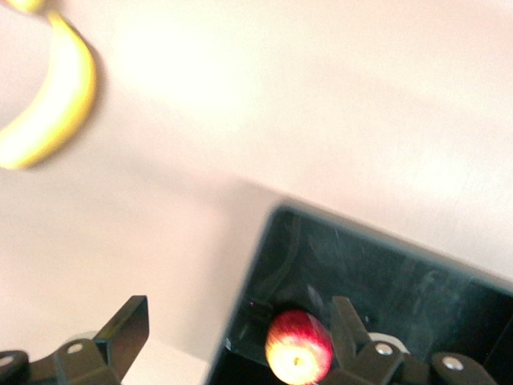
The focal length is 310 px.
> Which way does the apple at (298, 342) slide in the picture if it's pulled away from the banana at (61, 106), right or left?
right
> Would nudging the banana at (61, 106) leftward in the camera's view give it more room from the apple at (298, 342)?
yes
